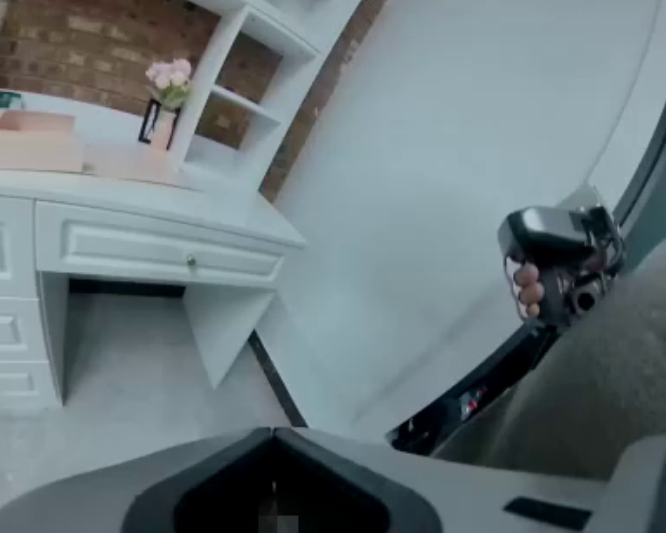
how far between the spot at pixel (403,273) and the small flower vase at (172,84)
about 91.4 centimetres
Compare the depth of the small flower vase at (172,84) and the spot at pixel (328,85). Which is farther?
the spot at pixel (328,85)
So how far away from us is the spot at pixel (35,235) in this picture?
about 26.5 centimetres
